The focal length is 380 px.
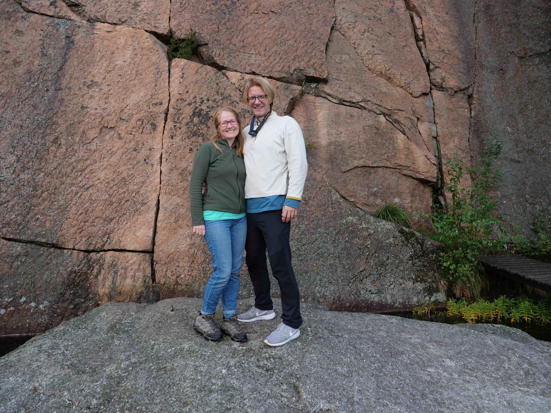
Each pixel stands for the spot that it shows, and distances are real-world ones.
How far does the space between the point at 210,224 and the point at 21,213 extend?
2.43m

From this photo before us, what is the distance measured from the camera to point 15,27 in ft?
13.6

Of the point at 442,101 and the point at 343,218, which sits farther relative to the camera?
the point at 442,101

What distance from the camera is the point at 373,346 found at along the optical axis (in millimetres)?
2844

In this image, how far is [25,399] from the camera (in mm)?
2266

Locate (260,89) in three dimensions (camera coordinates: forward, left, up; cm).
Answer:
(277, 11, 86)

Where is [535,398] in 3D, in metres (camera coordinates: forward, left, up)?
(2.36, -1.62, -1.20)

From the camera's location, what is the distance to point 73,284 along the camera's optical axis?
391 cm

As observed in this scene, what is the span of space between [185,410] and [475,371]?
198 cm

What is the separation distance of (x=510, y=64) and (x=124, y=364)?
6.60 metres

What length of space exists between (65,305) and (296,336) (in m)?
2.54

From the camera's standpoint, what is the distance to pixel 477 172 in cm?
557

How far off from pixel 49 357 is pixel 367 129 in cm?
433

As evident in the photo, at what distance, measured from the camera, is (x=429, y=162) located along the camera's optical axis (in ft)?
17.7

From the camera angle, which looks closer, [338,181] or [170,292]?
[170,292]

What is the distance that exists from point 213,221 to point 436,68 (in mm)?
4628

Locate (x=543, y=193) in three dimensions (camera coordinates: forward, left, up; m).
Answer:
(5.57, -3.95, 0.18)

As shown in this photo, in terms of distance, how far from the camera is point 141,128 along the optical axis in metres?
4.32

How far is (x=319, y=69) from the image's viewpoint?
16.3 ft

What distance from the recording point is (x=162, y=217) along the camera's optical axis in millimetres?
4250

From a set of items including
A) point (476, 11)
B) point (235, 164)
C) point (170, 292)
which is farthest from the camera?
point (476, 11)

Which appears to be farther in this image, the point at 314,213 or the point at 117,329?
the point at 314,213

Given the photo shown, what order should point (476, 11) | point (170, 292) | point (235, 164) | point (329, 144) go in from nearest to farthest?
point (235, 164) → point (170, 292) → point (329, 144) → point (476, 11)
